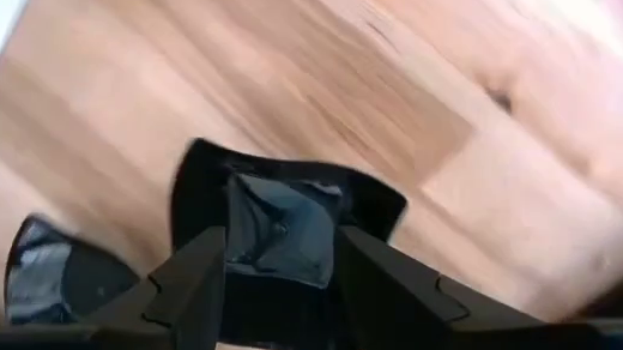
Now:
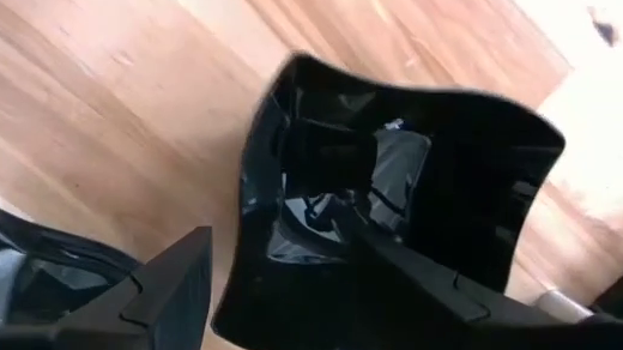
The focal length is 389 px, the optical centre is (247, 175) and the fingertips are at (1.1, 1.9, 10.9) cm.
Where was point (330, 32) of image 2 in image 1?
[258, 108]
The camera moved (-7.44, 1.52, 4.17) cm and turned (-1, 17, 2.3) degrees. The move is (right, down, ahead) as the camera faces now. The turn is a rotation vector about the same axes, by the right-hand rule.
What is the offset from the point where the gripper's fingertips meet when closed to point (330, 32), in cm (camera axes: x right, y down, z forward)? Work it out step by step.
In image 1: (258, 108)
Lens distortion: small
Corrected for the turn = (258, 108) rotated by (1, -17, -2.3) degrees = (137, 100)
Parallax in x = 137 - 330 = -193 px
Pixels from centre = 137 - 247 = -110 px
Depth = (focal length × move right - pixels from centre × move ahead) / parallax = (389 × (-7.44) - (-110) × 4.17) / (-193) = (-2894.16 - (-458.7)) / (-193) = -2435.46 / (-193) = 12.6 cm
Right of the camera = (x - centre x) × depth / focal length = (330 - 247) × 12.6 / 389 = 2.7 cm
Down from the camera = (y - centre y) × depth / focal length = (32 - 175) × 12.6 / 389 = -4.6 cm
From the fingertips = (right, down, depth) - fingertips = (2.7, -4.6, 12.6) - (1.1, 1.9, 10.9) = (1.6, -6.5, 1.7) cm
Is that point where the fingertips would close? no
